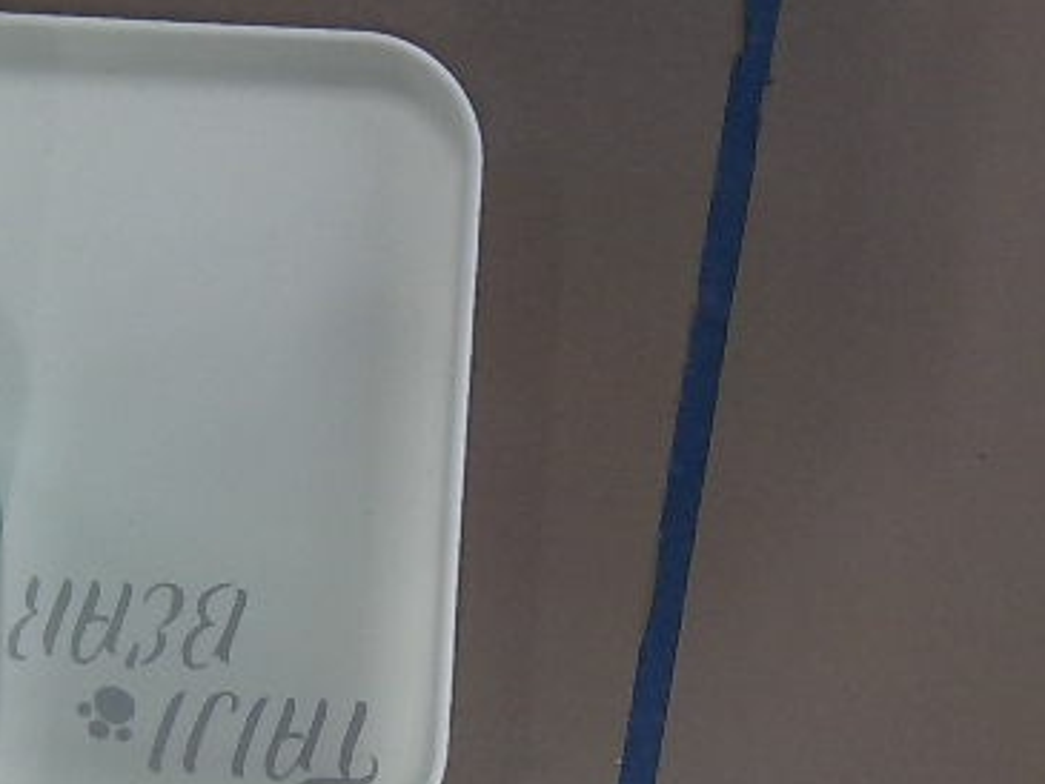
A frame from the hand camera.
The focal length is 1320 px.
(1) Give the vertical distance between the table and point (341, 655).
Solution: It's 0.0 cm up.
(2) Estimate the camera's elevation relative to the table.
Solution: The camera is at 36.4 cm.
